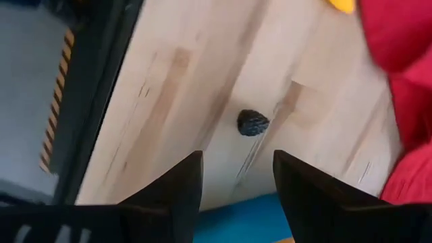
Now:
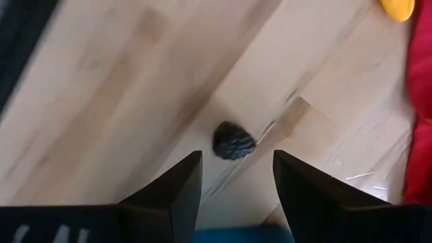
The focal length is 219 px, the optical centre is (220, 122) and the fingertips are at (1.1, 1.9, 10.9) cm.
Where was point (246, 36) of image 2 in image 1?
[243, 50]
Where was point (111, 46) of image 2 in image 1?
[158, 78]
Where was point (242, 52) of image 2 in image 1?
[244, 60]
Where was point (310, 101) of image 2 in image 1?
[302, 82]
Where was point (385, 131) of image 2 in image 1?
[367, 93]
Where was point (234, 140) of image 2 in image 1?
[251, 119]
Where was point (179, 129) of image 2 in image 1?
[213, 121]
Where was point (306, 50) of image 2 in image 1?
[288, 48]
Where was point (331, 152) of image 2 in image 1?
[330, 118]
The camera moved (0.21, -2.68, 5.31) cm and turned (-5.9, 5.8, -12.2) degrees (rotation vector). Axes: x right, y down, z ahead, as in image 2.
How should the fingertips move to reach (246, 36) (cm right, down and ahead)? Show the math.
Match in image 1: (243, 50)
Lens distortion: small
Corrected for the turn = (243, 50) rotated by (5.9, -5.8, 12.2) degrees = (239, 29)
Parallax in x = 239 − 246 = -7 px, too small to triangulate
Depth ≈ 12.6 cm
Right of the camera = (x − centre x) × depth / focal length = (246 − 220) × 12.6 / 219 = 1.5 cm
Down from the camera = (y − centre y) × depth / focal length = (36 − 122) × 12.6 / 219 = -4.9 cm
Offset = (right, down, depth) − fingertips = (1.5, -4.9, 12.6) − (1.1, 1.9, 10.9) = (0.4, -6.8, 1.7) cm
Would the fingertips close on that exact spot? no
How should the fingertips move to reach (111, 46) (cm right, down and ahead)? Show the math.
Match in image 1: (158, 78)
Lens distortion: small
Corrected for the turn = (158, 78) rotated by (5.9, -5.8, 12.2) degrees = (145, 37)
Parallax in x = 145 − 111 = 34 px
Pixels from centre = 145 − 220 = -75 px
Depth = (focal length × move right − pixels from centre × move ahead) / parallax = (219 × 0.21 − (-75) × 5.31) / 34 = (45.99 − (-398.25)) / 34 = 444.24 / 34 = 13.1 cm
Right of the camera = (x − centre x) × depth / focal length = (111 − 220) × 13.1 / 219 = -6.5 cm
Down from the camera = (y − centre y) × depth / focal length = (46 − 122) × 13.1 / 219 = -4.5 cm
Offset = (right, down, depth) − fingertips = (-6.5, -4.5, 13.1) − (1.1, 1.9, 10.9) = (-7.6, -6.4, 2.2) cm
Would the fingertips close on that exact spot? no
